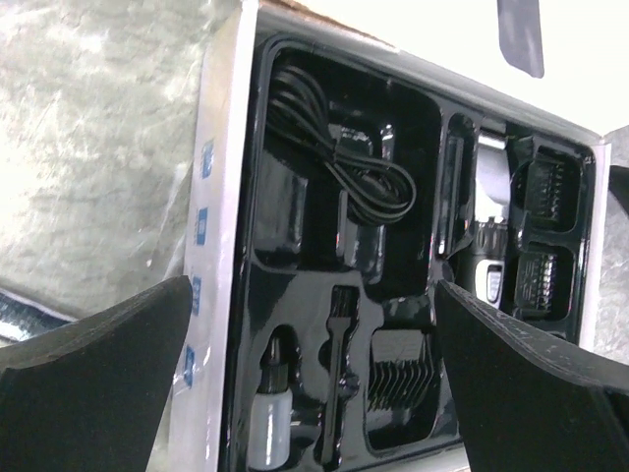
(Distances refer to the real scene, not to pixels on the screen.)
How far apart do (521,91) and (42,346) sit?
256 mm

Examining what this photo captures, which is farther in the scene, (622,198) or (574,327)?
(622,198)

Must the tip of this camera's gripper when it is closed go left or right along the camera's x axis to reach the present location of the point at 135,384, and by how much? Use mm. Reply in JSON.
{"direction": "left", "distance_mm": 45}

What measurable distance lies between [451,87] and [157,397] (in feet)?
0.671

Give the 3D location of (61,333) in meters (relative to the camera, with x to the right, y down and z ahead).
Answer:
(-0.055, 0.021, 0.094)

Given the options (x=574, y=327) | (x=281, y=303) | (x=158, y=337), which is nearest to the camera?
(x=158, y=337)

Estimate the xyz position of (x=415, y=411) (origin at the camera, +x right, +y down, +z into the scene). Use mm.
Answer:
(55, 95, 226)

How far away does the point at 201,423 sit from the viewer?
0.536 feet

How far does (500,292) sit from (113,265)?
0.715 feet

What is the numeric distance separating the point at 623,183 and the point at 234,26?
337 mm

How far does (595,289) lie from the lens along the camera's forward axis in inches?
11.63

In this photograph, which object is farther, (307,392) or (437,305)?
(307,392)

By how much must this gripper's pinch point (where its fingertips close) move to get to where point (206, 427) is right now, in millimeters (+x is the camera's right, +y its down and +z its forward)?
(-39, 53, 10)

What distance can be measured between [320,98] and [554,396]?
0.548ft

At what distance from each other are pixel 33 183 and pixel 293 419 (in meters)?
0.150

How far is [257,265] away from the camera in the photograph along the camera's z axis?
171mm

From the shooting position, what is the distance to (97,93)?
19.3 cm

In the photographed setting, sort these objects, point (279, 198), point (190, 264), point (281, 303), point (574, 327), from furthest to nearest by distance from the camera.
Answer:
point (574, 327)
point (279, 198)
point (190, 264)
point (281, 303)

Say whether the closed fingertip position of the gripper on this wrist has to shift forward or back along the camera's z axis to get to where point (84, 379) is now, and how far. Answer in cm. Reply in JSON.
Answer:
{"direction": "back", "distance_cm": 6.3}

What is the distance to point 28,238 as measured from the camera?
7.25 inches

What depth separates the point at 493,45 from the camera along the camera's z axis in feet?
0.752

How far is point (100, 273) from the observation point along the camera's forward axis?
0.198 meters

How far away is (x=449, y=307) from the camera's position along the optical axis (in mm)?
129

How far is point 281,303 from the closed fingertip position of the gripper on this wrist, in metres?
0.032

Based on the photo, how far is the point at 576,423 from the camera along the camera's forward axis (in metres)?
0.063

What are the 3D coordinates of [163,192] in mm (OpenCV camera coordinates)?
(-73, -21, 209)

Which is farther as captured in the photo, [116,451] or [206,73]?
[206,73]
